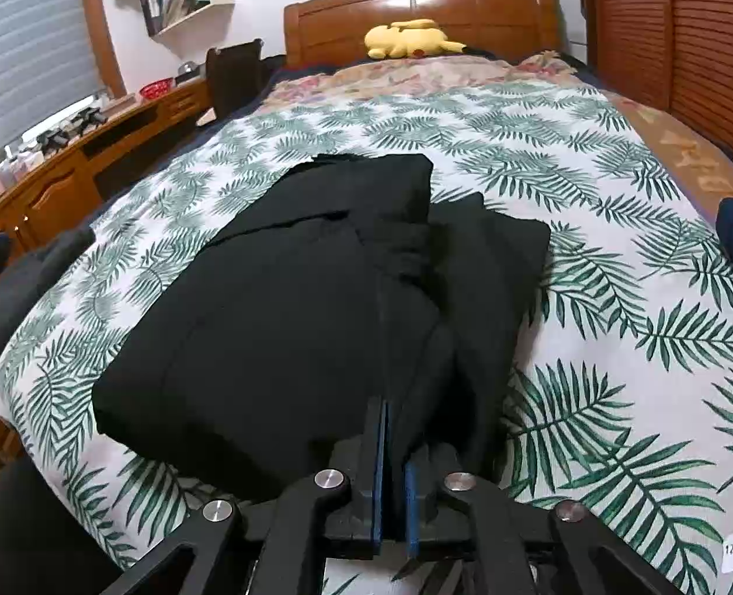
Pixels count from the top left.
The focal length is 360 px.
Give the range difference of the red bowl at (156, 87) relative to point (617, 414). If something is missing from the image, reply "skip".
1.375 metres.

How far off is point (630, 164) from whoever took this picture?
0.353 metres.

